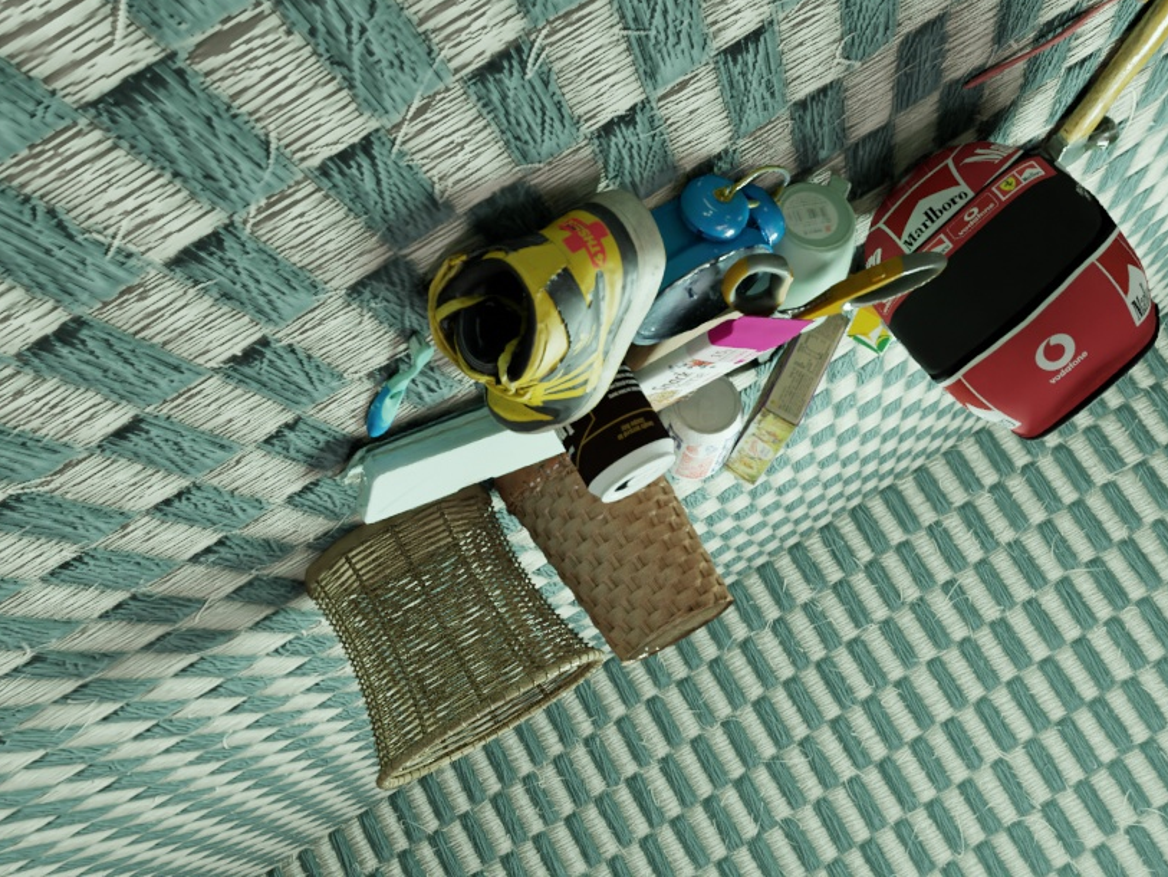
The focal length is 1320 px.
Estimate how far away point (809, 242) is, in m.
0.96
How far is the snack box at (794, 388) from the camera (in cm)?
132.4
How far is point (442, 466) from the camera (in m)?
0.99
